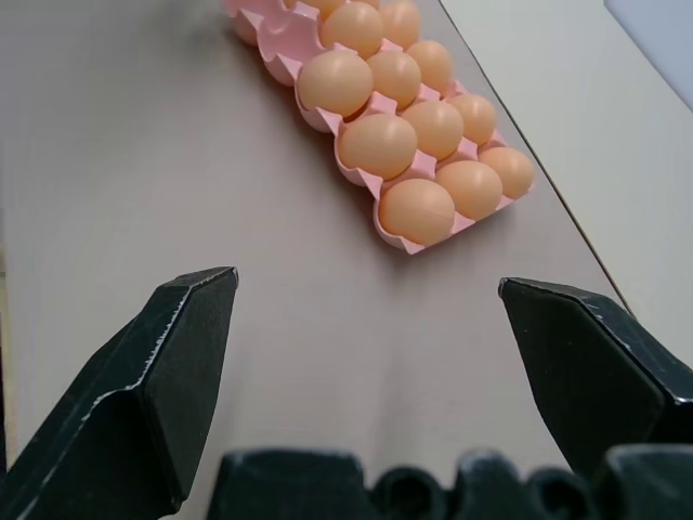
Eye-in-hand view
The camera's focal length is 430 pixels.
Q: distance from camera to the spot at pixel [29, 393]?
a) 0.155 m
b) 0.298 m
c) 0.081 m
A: a
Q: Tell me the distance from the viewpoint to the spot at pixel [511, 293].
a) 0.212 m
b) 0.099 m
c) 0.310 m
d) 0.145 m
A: b
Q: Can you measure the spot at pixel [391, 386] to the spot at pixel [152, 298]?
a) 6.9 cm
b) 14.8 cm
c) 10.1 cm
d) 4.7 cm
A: b
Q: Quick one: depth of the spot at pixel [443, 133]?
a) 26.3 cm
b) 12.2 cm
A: a
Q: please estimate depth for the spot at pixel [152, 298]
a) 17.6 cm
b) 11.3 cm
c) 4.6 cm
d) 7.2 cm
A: d
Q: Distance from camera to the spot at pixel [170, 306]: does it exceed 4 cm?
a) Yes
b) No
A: a
